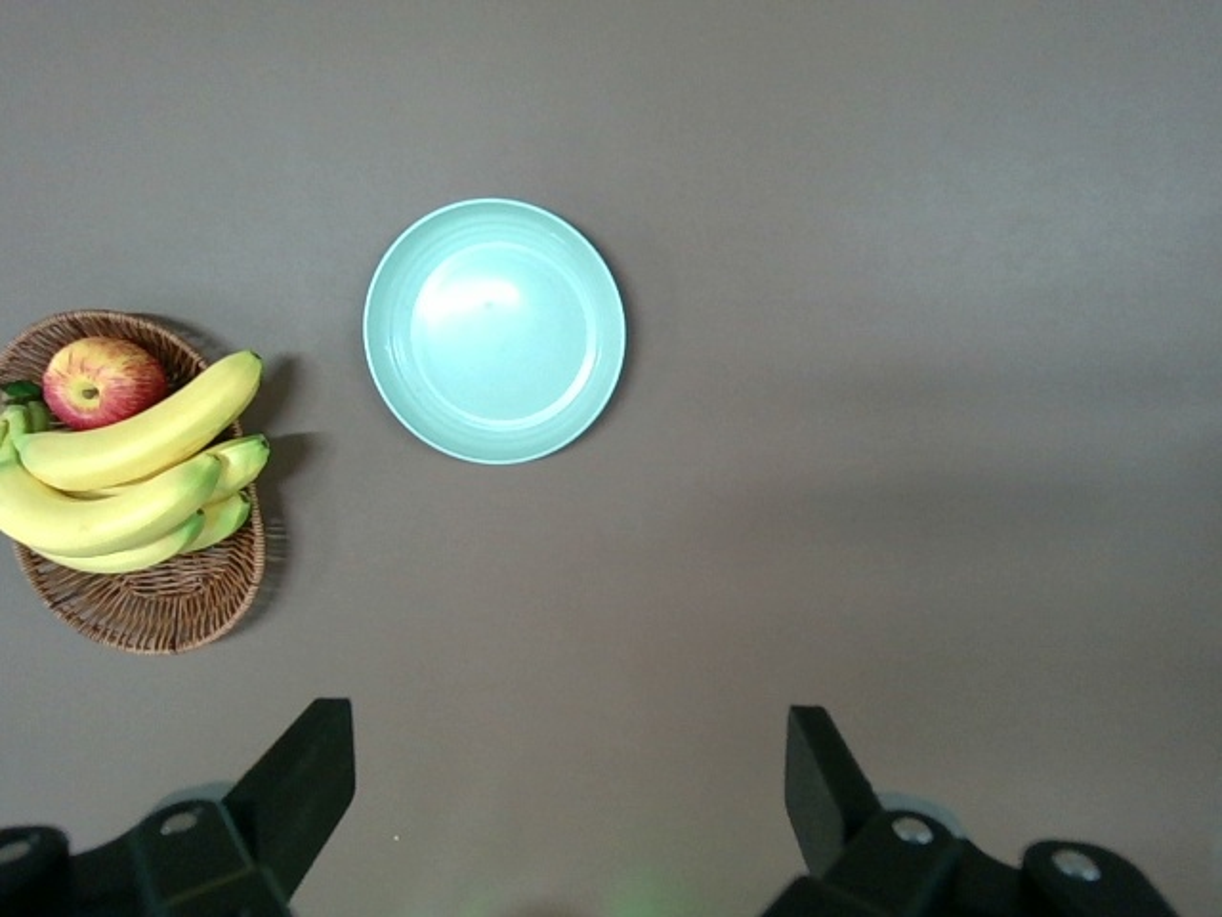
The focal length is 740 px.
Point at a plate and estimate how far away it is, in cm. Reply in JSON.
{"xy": [493, 306], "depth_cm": 57.3}
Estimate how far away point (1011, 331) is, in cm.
57.4
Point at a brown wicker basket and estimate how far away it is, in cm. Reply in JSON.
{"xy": [172, 606], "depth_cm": 62.0}
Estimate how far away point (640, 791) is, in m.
0.662
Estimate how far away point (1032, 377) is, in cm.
58.1
